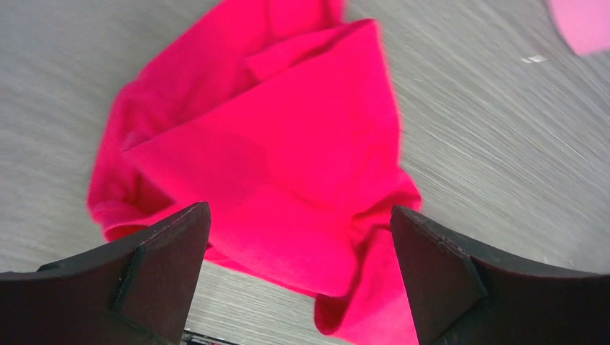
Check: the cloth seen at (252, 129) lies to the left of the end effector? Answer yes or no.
yes
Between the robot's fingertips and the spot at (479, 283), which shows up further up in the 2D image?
The robot's fingertips.
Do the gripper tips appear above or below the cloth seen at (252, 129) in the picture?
Below.
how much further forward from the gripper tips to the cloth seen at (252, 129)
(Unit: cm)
Approx. 8.3 centimeters.
